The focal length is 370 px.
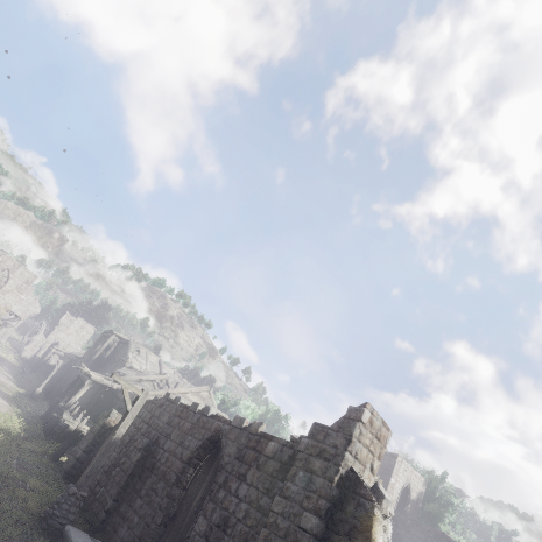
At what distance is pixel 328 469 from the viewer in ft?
26.4

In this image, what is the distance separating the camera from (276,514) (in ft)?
26.3

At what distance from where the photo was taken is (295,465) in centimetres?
865

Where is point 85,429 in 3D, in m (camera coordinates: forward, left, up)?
(21.73, 11.31, -9.73)

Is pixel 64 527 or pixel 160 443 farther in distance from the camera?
pixel 160 443

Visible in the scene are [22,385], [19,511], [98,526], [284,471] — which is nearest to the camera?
[284,471]

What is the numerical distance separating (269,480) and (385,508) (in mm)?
3104

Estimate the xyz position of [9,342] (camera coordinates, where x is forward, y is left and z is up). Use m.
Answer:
(68.42, 49.63, -13.77)

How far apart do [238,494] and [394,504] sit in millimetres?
30333

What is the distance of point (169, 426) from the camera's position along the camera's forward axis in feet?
46.4

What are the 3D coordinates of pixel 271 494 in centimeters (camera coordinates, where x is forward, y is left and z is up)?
(890, 1, -559)

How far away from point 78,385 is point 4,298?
2375cm

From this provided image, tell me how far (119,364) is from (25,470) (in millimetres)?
28059

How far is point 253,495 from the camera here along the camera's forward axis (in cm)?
923

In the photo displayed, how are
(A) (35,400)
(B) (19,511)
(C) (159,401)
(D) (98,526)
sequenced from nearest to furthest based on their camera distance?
(B) (19,511) < (D) (98,526) < (C) (159,401) < (A) (35,400)

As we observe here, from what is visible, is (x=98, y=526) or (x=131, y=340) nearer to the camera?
(x=98, y=526)

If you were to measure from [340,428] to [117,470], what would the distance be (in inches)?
407

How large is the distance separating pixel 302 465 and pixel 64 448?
1645 centimetres

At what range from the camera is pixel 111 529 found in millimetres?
12071

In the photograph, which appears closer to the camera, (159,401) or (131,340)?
(159,401)

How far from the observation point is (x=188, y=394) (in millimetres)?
26046

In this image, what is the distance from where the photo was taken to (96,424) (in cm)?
1834

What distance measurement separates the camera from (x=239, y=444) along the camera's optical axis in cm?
1085
